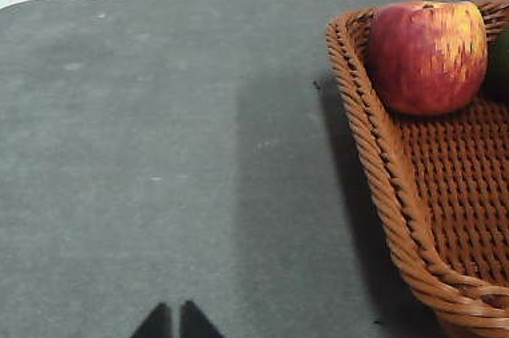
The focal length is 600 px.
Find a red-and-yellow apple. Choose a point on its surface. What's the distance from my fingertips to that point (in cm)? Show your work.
Where the fingertips would meet: pixel (181, 320), depth: about 12.3 cm
Red-and-yellow apple: pixel (425, 44), depth: about 35.3 cm
Ahead = object depth - fingertip depth = 35.3 - 12.3 = 23.0 cm
Right of the fingertips: about 14.4 cm
Down from the fingertips: about -10.6 cm
Distance = sqrt(ahead^2 + right^2 + down^2) = sqrt(23.0^2 + 14.4^2 + (-10.6)^2) = 29.1 cm
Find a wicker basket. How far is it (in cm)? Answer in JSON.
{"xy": [457, 181], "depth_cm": 33.1}
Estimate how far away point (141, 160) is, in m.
0.400
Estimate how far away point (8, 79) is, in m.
0.539
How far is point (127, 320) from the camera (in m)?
0.282
